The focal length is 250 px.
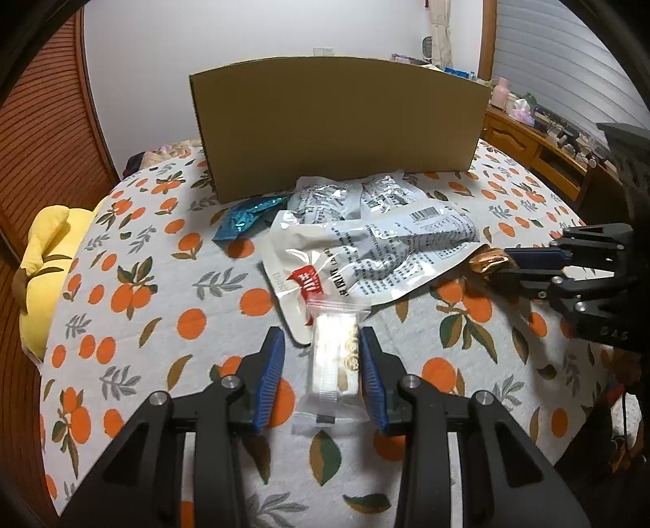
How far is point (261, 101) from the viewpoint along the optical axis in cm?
15.2

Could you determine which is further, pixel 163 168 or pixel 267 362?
pixel 163 168

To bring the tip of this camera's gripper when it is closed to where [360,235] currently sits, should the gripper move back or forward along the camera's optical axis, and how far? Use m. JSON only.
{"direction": "forward", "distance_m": 0.023}

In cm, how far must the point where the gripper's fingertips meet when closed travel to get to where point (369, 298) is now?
3.5

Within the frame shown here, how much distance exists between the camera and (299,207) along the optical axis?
0.181m

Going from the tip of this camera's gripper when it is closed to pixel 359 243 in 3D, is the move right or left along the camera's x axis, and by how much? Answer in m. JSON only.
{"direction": "right", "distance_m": 0.022}

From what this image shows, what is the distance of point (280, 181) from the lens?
0.215 metres

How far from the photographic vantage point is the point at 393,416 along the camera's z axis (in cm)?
6.4

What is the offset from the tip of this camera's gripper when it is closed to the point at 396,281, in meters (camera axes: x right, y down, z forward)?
(0.045, -0.028, 0.020)

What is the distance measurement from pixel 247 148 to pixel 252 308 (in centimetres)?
12.8

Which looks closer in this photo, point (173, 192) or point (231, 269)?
point (231, 269)

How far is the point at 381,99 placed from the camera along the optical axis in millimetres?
174

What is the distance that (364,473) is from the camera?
8.3 centimetres

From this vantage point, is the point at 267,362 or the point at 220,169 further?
the point at 220,169

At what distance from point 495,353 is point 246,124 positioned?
0.770ft

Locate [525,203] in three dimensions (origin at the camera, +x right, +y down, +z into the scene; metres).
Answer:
(0.260, -0.086, 0.236)

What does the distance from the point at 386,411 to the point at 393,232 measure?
0.114m

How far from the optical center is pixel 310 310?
13.0cm

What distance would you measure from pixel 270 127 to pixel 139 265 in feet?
0.504

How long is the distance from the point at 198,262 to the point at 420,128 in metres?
0.236

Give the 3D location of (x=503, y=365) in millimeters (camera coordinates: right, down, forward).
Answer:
(108, 57, 113)

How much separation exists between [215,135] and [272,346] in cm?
16.1

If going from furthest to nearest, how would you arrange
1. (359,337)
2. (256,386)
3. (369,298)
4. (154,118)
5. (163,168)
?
(154,118), (163,168), (369,298), (359,337), (256,386)

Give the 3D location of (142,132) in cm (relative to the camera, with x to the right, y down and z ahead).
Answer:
(-144.3, -109.2, 136.7)

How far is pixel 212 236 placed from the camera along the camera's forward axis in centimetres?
18.3

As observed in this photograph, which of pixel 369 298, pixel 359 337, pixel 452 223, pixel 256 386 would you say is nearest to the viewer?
pixel 256 386

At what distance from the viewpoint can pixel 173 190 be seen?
236mm
